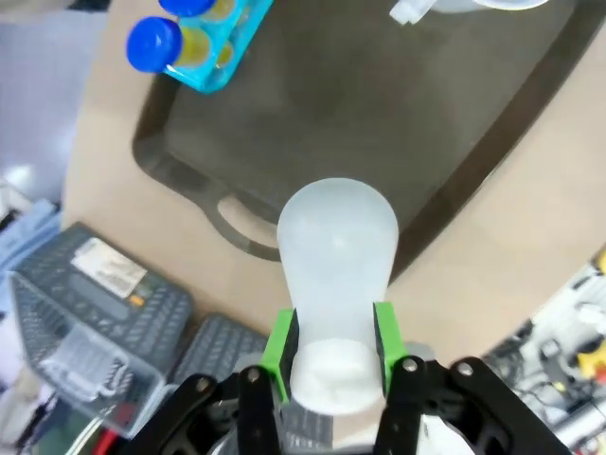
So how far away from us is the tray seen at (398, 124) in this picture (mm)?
around 275mm
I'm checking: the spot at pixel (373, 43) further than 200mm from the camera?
yes
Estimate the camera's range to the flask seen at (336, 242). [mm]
around 176mm
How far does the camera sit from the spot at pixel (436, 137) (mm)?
around 276mm
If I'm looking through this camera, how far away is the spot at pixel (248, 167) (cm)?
around 31.5cm
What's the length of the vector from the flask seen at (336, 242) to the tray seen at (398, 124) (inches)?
around 6.0in
